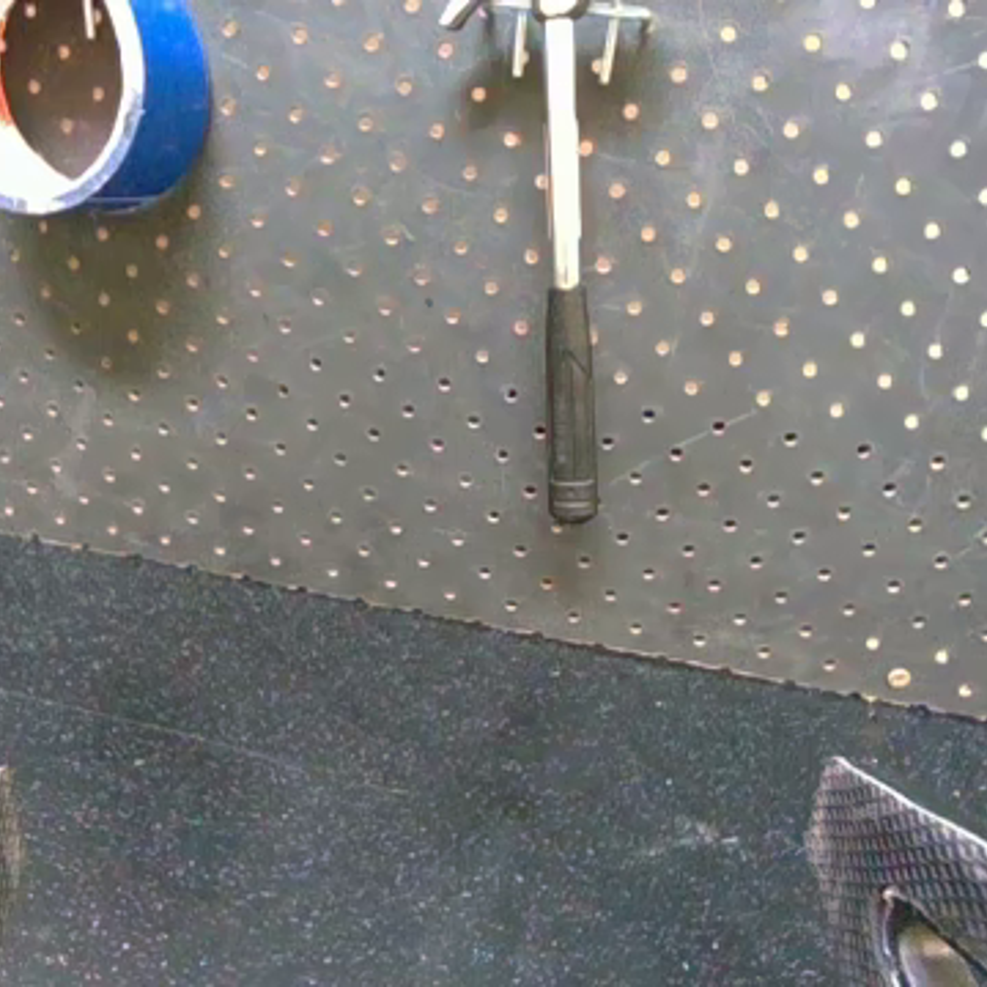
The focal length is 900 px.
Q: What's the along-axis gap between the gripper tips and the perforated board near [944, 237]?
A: Roughly 221 mm.
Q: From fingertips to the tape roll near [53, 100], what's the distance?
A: Roughly 324 mm.
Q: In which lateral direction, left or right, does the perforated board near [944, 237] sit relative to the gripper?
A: Right.
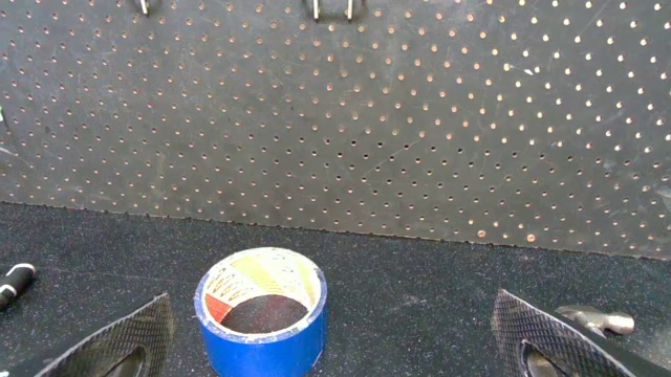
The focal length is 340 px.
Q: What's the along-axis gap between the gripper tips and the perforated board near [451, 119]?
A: Roughly 236 mm.
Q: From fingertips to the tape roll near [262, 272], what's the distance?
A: Roughly 190 mm.
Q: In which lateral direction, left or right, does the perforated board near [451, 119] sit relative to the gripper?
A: Right.
